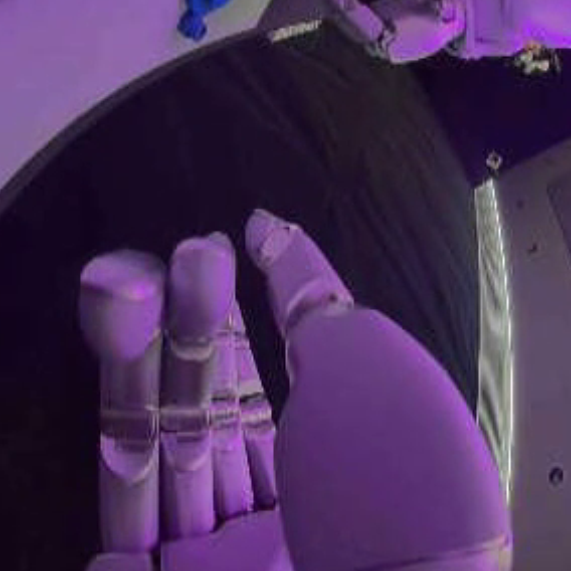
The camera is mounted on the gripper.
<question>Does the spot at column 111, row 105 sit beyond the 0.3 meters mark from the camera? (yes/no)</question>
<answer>No</answer>
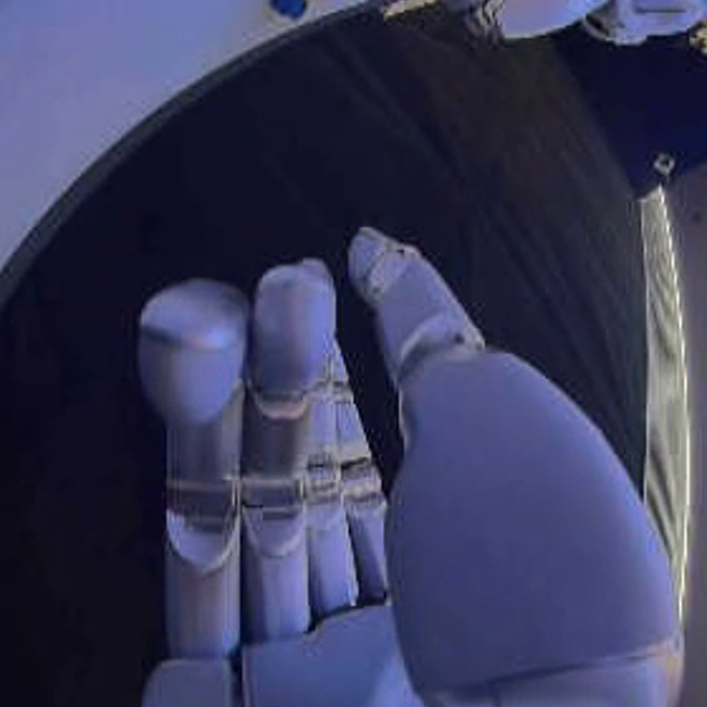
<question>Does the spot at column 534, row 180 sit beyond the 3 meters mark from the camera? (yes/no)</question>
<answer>No</answer>
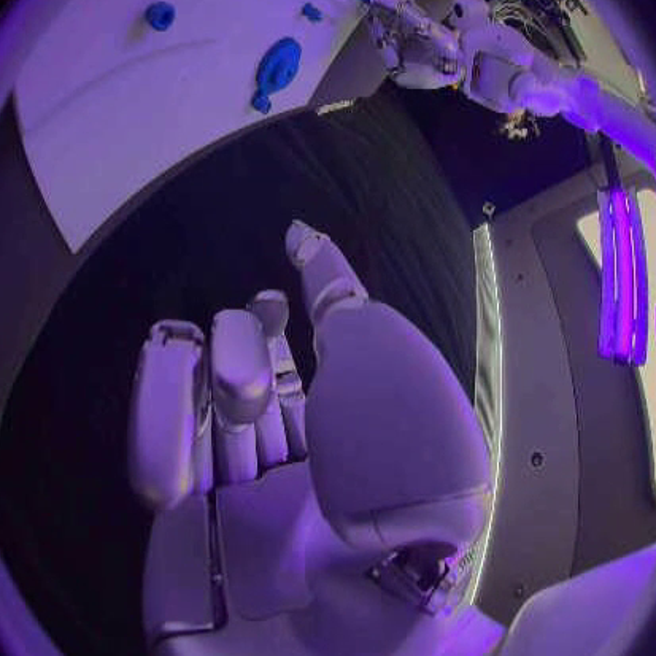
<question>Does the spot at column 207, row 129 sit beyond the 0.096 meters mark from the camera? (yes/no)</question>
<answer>Yes</answer>
